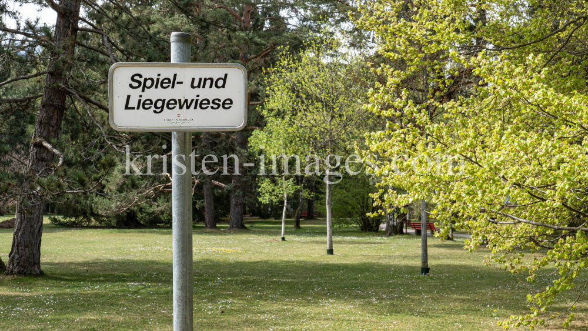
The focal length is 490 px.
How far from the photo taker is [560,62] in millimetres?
6555

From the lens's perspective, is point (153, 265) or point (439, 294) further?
point (153, 265)

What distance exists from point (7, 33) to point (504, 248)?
1072 cm

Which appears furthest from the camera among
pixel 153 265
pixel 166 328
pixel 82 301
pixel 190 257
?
pixel 153 265

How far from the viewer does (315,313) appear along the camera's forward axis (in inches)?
314

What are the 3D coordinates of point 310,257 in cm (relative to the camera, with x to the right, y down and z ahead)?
(55, 313, 1653)

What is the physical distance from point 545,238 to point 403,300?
3.79 metres

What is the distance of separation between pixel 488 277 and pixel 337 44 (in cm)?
914

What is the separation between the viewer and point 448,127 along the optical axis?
16.3ft

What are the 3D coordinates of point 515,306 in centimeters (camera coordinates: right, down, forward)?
(392, 249, 862)

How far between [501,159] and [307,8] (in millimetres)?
22506

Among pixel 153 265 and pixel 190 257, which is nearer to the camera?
pixel 190 257

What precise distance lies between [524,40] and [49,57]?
8.34m

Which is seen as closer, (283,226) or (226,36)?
(226,36)

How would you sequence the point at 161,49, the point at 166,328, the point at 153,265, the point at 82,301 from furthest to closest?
the point at 153,265 → the point at 161,49 → the point at 82,301 → the point at 166,328

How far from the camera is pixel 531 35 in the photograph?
21.6 feet

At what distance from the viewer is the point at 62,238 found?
78.9ft

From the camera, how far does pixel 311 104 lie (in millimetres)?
19125

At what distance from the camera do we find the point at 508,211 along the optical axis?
5.10m

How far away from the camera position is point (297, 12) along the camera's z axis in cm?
2895

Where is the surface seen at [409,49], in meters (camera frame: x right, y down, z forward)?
(1.66, -1.67, 7.04)

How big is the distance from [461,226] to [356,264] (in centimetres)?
937

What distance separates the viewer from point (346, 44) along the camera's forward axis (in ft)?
56.0
